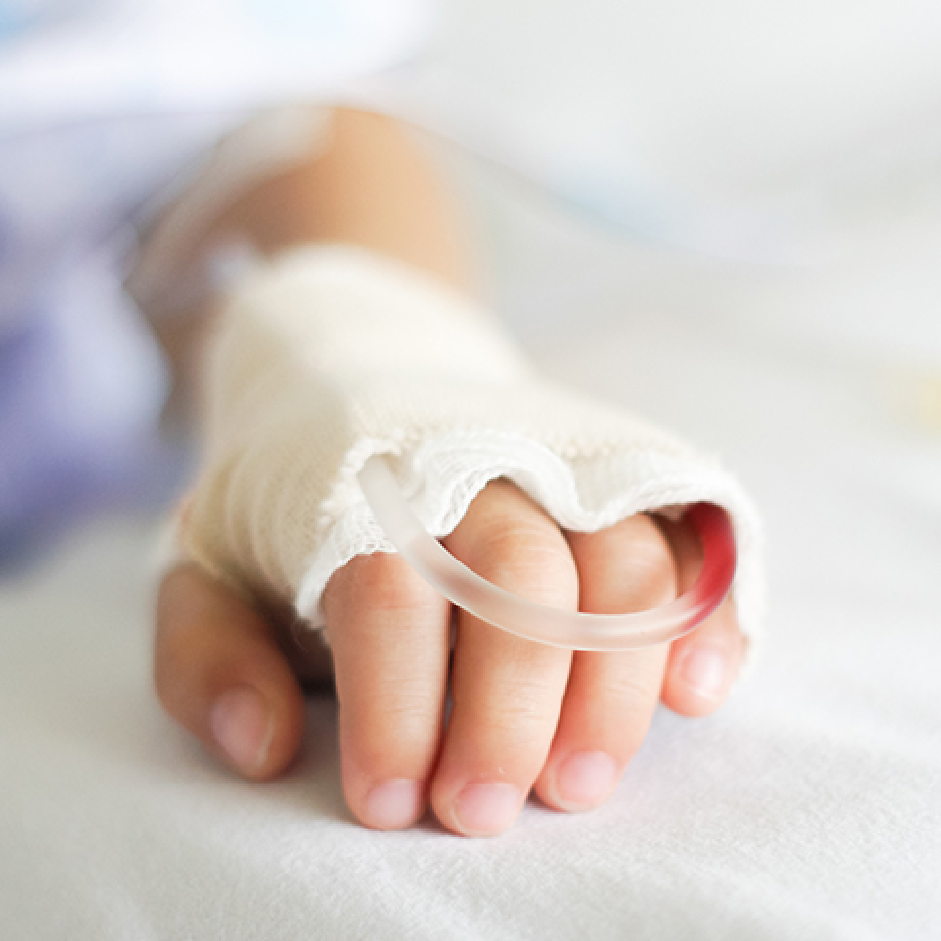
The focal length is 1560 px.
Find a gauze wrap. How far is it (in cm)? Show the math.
Position in the image: (415, 409)
Endpoints: (204, 398), (740, 488)
Size in pixels = sqrt((740 - 204)^2 + (488 - 398)^2) = 544 px
Actual size: about 6.5 cm
Distance from the camera = focal length * actual size / size in pixels = 1560 * 6.5 / 544 = 18.6 cm
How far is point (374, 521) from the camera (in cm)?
16.4
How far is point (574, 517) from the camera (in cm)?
17.2
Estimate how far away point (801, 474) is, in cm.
24.5
